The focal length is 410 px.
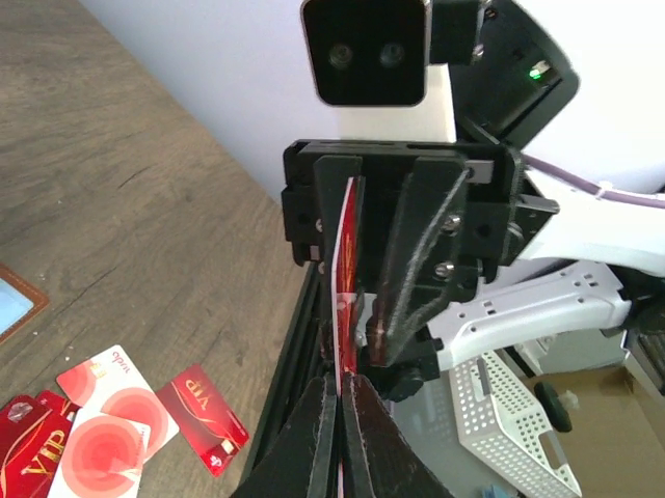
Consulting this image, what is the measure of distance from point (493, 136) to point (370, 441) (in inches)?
8.10

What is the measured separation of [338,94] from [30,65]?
0.432 meters

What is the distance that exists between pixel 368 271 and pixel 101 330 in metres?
0.250

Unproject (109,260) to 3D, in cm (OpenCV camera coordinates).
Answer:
(-20.4, 0.8, 36.3)

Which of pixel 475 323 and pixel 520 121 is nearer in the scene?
pixel 520 121

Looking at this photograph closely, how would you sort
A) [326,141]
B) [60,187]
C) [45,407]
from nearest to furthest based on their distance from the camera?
[326,141] < [45,407] < [60,187]

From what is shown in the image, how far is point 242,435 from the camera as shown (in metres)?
0.371

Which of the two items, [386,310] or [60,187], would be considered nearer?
[386,310]

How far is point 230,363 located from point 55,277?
0.564 ft

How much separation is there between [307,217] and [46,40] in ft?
1.534

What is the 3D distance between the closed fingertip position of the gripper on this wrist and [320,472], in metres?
0.037

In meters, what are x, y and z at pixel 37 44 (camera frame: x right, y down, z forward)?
(-0.329, -0.230, 0.444)

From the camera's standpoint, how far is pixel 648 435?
105.72 inches

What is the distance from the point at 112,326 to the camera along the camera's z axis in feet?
1.087

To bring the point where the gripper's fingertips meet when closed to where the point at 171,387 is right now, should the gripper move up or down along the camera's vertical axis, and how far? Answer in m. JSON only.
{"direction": "down", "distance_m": 0.080}

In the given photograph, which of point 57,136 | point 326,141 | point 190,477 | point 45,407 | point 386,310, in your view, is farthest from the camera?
point 57,136

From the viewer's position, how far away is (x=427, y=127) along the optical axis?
0.170 m

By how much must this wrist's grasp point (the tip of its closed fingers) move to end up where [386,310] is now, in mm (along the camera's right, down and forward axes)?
(13, -18, 20)

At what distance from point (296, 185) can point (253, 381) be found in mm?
289

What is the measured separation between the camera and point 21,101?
0.384 metres

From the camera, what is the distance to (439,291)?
0.527ft

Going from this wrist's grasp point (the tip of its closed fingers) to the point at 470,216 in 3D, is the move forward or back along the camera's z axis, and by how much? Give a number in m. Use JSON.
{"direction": "forward", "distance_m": 0.086}

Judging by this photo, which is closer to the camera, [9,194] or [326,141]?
[326,141]

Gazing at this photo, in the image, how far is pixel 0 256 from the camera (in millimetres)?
294

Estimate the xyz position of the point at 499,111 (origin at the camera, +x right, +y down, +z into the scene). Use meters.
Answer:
(0.087, -0.076, 0.217)

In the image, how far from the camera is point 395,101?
15.7 cm

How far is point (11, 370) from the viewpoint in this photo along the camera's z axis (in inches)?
10.27
